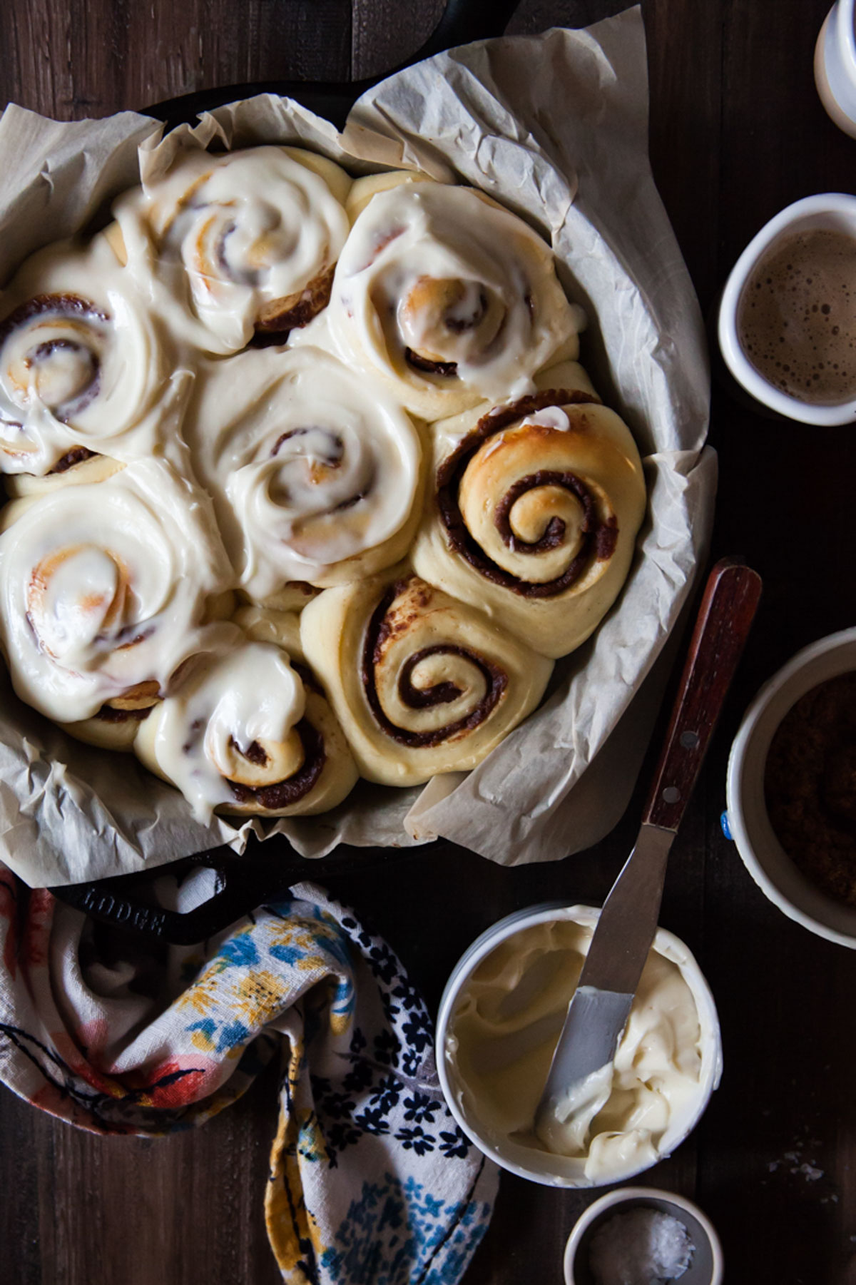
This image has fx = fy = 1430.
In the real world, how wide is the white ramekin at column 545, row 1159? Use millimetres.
103
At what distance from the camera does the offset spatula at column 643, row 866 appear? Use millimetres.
498
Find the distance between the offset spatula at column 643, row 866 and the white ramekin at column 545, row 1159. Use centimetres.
12.4
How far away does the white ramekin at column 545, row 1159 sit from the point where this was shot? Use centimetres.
53.3
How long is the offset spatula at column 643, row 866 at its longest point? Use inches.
8.4
